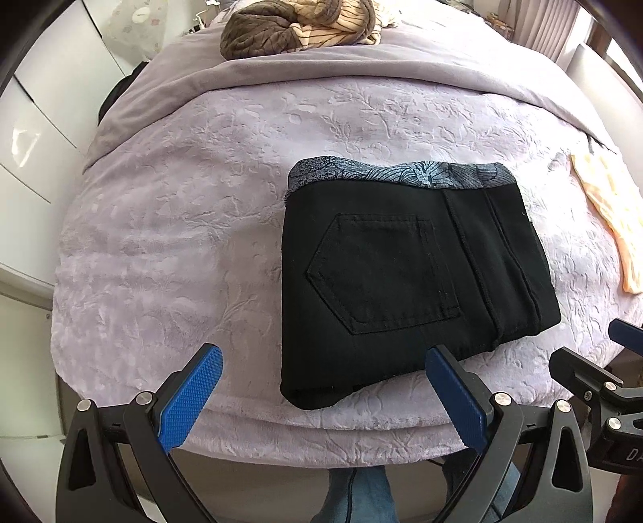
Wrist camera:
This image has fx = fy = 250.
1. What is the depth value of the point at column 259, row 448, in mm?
194 mm from the camera.
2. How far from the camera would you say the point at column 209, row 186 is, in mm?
Looks like 291 mm.
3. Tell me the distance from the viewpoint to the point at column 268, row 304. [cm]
Around 23.8 cm.
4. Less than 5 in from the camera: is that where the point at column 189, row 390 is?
Yes
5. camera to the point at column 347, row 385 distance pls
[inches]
About 6.6 in from the camera.
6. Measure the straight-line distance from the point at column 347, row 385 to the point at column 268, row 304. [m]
My estimate is 0.113 m.
